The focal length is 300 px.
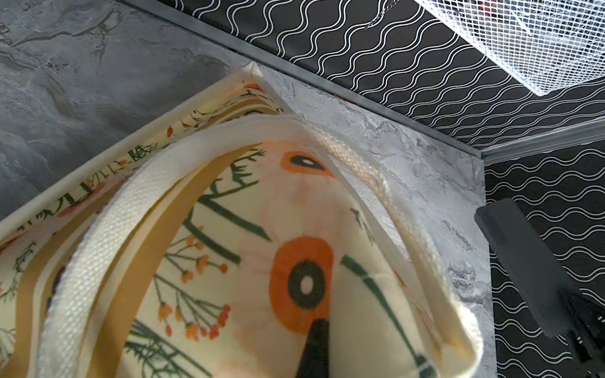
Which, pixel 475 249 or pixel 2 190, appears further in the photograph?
pixel 475 249

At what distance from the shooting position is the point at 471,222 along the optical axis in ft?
2.370

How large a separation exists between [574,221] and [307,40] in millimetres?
694

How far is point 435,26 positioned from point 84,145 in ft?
1.593

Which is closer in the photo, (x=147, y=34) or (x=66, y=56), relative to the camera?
(x=66, y=56)

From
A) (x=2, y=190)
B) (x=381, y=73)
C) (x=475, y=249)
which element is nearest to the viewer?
(x=2, y=190)

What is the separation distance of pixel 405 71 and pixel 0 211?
0.565 metres

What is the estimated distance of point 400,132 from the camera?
638mm

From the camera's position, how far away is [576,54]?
0.252 metres

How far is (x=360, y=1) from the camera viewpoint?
40.4 cm

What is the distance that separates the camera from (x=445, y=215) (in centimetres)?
67.2

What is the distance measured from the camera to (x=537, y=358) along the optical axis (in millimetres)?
656

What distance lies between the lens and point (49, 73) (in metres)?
0.362

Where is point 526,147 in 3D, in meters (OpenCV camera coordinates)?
(0.589, -0.101, 0.724)

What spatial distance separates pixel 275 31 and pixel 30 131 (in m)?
0.325

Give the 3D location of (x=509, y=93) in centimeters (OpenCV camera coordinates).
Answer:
(41.7, -18.0, 55.6)

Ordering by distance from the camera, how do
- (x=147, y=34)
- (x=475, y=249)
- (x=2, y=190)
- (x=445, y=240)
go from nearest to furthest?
1. (x=2, y=190)
2. (x=147, y=34)
3. (x=445, y=240)
4. (x=475, y=249)

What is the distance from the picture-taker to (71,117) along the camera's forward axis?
1.204 ft

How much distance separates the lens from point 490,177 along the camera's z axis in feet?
2.688

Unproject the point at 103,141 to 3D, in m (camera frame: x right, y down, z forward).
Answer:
(-0.224, -0.052, 0.376)

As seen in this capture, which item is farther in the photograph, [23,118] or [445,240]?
[445,240]

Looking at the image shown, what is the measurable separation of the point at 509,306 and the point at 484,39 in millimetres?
715

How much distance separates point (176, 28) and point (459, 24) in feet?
1.207
